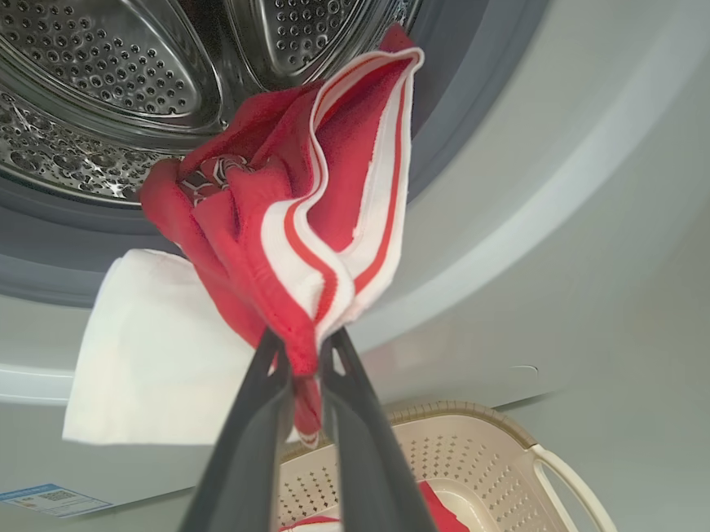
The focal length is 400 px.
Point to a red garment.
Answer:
[300,212]

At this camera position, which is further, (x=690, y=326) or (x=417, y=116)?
(x=690, y=326)

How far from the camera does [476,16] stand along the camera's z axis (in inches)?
5.88

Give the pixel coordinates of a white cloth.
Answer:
(146, 358)

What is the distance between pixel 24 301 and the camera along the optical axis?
18.2cm

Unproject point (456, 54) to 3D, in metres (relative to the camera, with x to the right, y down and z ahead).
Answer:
(0.040, -0.083, 0.160)

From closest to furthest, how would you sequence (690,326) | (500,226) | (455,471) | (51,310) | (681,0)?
(681,0) → (51,310) → (500,226) → (455,471) → (690,326)

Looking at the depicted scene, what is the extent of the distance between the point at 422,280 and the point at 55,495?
0.37 meters

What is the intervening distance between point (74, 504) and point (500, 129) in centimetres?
46.9

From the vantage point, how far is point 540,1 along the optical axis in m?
0.15

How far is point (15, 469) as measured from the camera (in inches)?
10.29

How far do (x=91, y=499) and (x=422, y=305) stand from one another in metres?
0.36

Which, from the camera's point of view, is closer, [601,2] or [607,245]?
[601,2]

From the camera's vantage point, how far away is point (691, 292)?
560 mm

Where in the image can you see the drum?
(63, 73)

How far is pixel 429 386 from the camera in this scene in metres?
0.35

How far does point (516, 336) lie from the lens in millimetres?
324

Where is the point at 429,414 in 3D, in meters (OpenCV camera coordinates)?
(0.058, 0.120, 0.331)

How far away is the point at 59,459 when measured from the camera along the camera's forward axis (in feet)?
0.88

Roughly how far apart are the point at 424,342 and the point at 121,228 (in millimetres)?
212
